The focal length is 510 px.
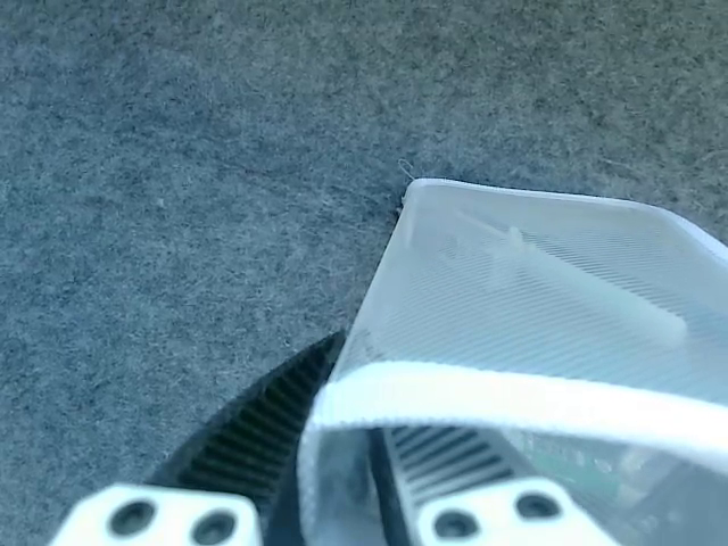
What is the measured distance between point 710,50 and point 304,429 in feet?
1.013

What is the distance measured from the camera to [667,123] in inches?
10.85

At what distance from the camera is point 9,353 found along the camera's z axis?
271 millimetres

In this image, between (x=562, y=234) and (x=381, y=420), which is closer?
(x=381, y=420)

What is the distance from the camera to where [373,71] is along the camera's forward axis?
0.284 meters

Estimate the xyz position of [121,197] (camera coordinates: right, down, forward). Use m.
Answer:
(-0.132, -0.041, 0.280)

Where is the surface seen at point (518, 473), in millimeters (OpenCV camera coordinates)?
(25, 33, 85)

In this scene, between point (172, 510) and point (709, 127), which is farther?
point (709, 127)

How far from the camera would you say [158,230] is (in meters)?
0.278

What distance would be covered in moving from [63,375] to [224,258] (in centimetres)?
10.3

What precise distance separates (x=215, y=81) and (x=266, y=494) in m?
0.257

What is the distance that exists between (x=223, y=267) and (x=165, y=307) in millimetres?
37

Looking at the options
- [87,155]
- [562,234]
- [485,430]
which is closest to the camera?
[485,430]

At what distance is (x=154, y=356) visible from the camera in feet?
0.883

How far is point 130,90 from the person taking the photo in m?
0.288

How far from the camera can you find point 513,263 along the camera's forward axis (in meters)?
0.254

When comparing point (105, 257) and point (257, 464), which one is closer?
point (257, 464)

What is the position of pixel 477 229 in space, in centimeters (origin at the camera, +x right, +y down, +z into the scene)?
(5.7, -2.2, 25.9)

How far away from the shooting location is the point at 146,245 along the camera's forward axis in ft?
0.908

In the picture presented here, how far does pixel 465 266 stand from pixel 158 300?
0.161 metres

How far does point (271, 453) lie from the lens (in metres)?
0.093

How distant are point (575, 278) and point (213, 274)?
185 millimetres

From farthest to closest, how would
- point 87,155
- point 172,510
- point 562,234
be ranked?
point 87,155, point 562,234, point 172,510
